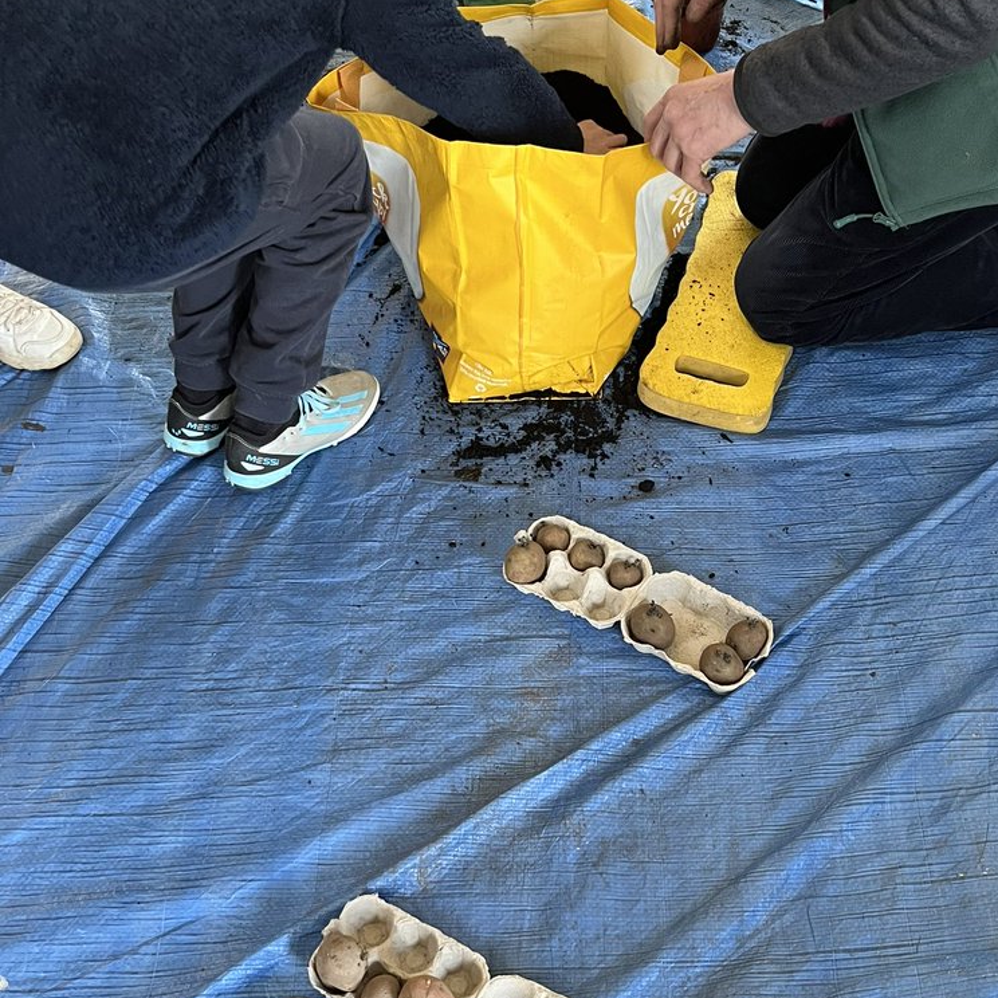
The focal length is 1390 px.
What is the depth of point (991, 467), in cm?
139.3
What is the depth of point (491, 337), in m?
1.372
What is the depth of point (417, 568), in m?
1.315
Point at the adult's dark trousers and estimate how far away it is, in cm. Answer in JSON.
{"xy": [904, 262], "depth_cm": 137.6}
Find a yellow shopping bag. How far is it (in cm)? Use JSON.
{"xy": [530, 209], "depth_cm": 127.2}
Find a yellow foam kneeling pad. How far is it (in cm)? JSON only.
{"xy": [711, 334], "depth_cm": 147.1}
